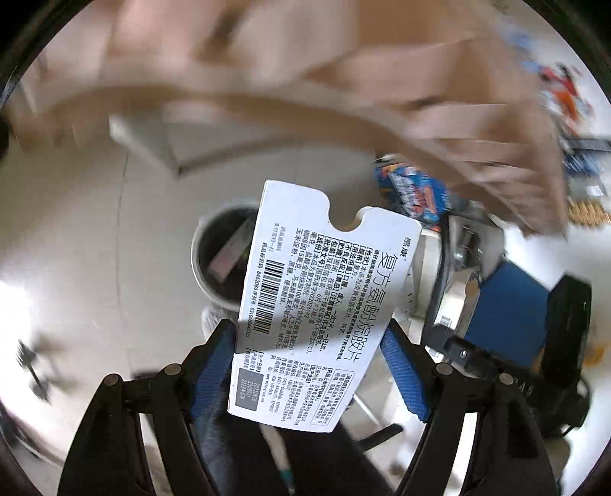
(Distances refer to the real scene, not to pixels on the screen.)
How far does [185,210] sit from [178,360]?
1.767 ft

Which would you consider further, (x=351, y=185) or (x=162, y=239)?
(x=351, y=185)

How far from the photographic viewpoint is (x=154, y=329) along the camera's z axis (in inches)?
26.18

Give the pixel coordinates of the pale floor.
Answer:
[96,229]

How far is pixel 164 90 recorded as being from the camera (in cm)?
9.3

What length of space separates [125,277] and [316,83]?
80.6 cm

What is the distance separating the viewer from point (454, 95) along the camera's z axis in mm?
89

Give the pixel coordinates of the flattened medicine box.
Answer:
(306,305)

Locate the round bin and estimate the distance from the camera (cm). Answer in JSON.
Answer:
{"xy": [225, 260], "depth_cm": 53.7}

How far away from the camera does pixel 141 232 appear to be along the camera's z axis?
0.612m

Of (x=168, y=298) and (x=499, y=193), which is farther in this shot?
(x=168, y=298)

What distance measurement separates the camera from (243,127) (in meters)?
0.687

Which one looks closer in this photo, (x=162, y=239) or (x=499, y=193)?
(x=499, y=193)

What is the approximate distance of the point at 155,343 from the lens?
0.671 metres

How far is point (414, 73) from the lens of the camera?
8.1cm

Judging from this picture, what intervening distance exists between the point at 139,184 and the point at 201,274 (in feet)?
1.400

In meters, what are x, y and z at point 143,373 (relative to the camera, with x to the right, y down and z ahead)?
(-0.630, 0.436, 0.653)

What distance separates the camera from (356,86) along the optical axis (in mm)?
102

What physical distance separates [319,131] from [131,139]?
0.949ft

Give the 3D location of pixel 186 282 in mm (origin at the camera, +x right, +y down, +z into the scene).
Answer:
(-400, 75, 697)
